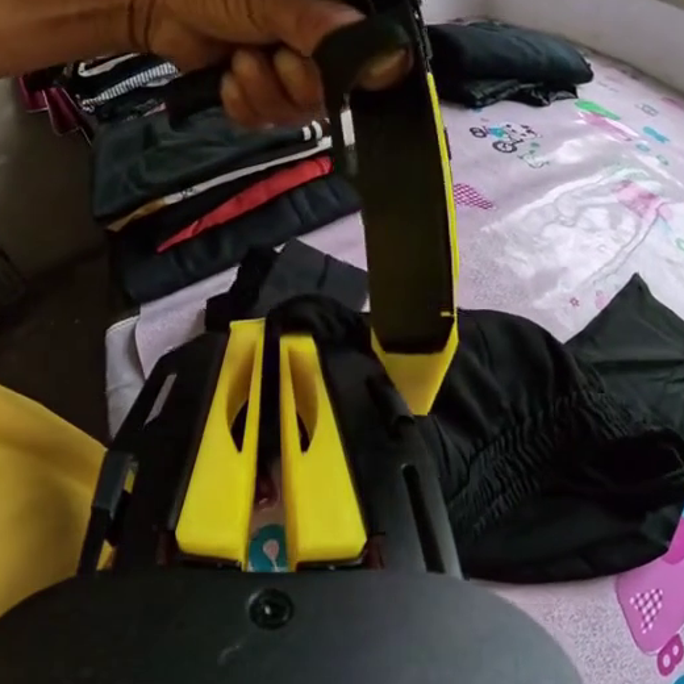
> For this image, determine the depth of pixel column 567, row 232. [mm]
532
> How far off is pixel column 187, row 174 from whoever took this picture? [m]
0.464
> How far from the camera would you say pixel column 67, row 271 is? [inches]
69.3
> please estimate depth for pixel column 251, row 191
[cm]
54.7
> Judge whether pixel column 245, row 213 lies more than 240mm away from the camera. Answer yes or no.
Yes.
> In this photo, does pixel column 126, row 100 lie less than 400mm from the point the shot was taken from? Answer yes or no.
No.
